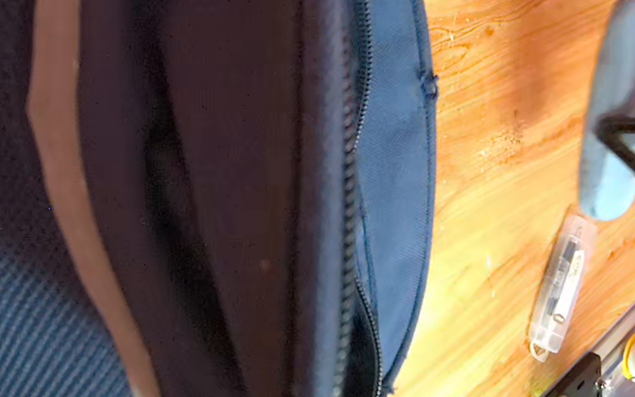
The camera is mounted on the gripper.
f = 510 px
Estimate the distance between the camera and the surface at (x=539, y=9). A rough figure will do. Answer: Somewhere near 0.45 m.
depth check: the surface at (x=514, y=158) vs the surface at (x=584, y=292), which is farther Answer: It would be the surface at (x=584, y=292).
In this picture, how far from the camera is the surface at (x=512, y=134)? A rough figure will do. Answer: Roughly 0.46 m from the viewpoint.
Which one is less deep in the scene, the surface at (x=464, y=163) or the surface at (x=350, y=272)? Answer: The surface at (x=350, y=272) is closer to the camera.
Tell me the distance from the viewpoint to the surface at (x=448, y=390). A rough figure will do. Answer: The depth is 0.48 m.
